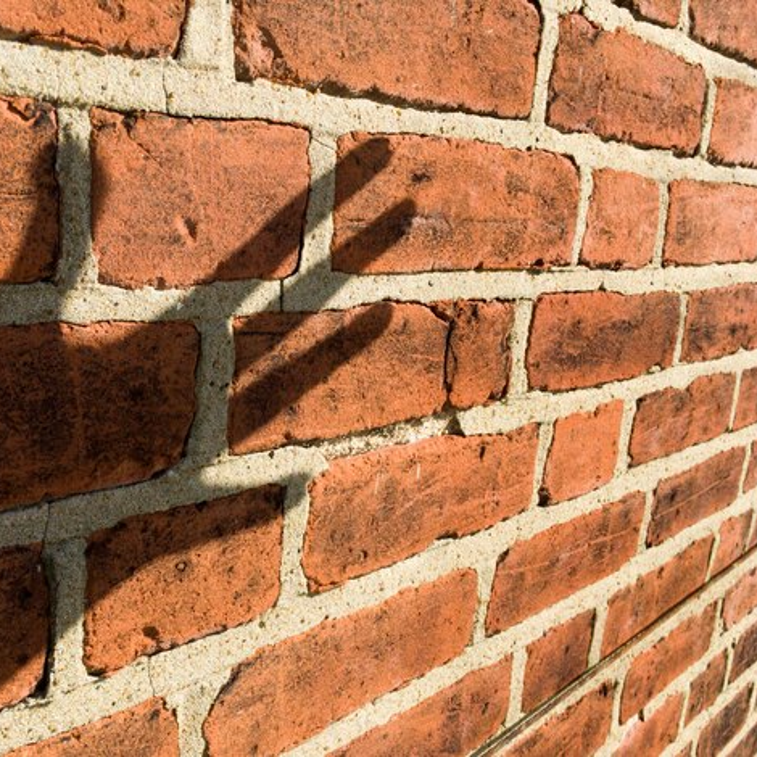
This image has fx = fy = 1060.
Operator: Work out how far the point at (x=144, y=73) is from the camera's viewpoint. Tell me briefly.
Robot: The depth is 0.47 meters.
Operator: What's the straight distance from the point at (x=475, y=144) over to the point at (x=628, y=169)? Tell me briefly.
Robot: The distance is about 0.17 meters.
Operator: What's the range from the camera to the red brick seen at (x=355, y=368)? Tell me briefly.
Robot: The red brick seen at (x=355, y=368) sits about 0.57 meters away.
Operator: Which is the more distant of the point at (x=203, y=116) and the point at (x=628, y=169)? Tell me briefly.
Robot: the point at (x=628, y=169)
